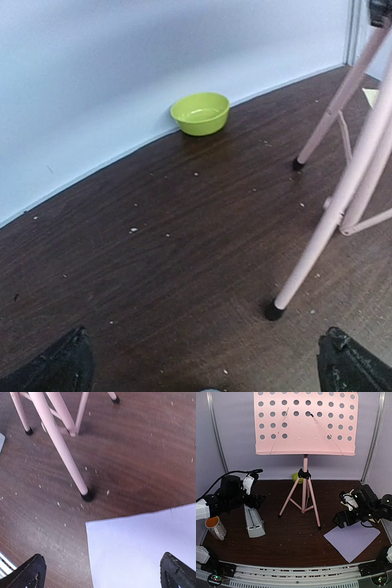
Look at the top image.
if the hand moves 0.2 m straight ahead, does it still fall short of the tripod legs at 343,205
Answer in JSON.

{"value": false}

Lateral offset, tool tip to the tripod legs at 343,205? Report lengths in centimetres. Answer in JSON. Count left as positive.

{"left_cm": -10.6}

